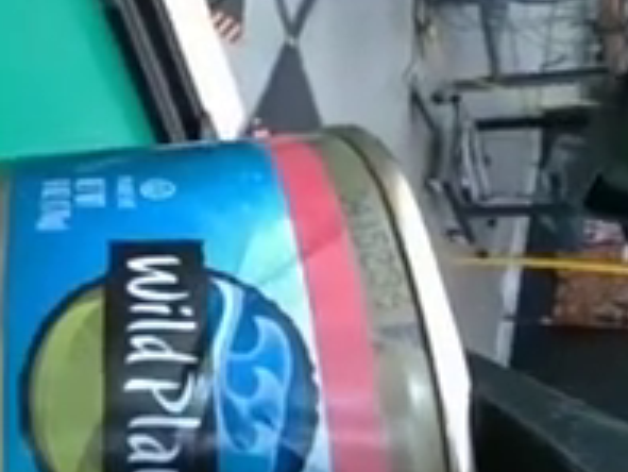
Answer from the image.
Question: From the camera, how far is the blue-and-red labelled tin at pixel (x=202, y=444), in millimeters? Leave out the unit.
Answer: 85

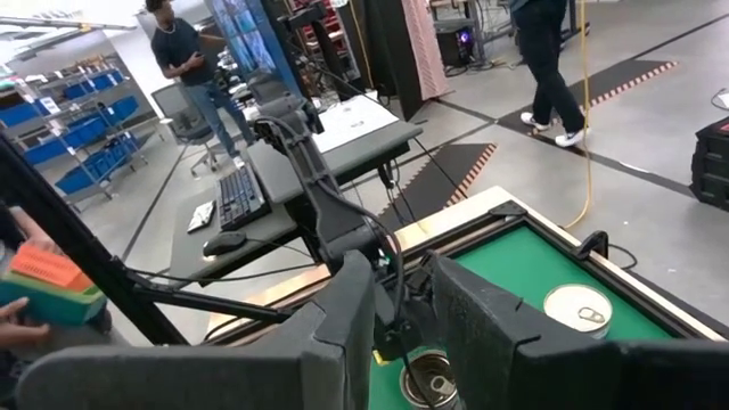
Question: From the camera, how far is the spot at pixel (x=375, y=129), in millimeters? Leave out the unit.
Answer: 1143

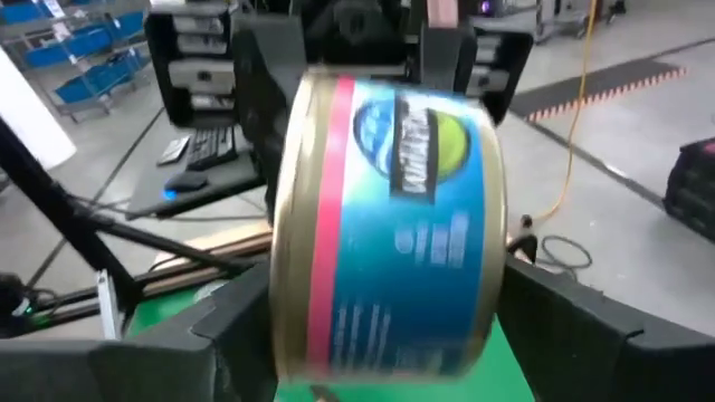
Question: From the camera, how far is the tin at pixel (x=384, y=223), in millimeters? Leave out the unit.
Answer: 77

